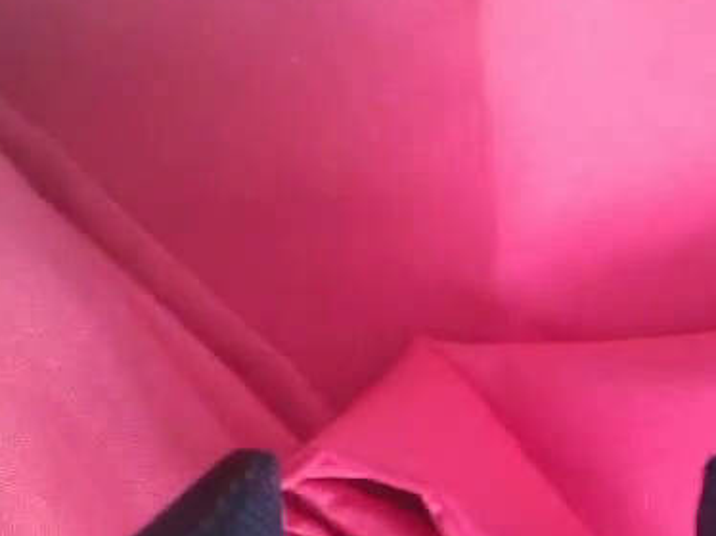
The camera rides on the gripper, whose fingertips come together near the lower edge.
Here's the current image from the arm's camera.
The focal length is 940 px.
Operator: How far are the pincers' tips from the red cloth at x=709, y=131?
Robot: 106 millimeters
